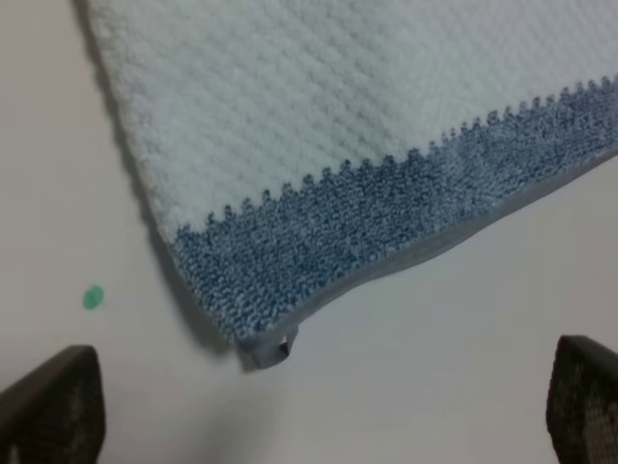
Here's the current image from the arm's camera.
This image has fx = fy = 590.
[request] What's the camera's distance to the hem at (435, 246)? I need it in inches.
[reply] 9.9 inches
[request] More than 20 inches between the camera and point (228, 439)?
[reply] no
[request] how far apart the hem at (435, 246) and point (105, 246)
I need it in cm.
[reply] 13.3 centimeters
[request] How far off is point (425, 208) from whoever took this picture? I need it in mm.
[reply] 230 millimeters
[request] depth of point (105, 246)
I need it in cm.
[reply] 20.3 centimeters
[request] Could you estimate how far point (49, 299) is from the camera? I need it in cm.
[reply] 20.0 centimeters
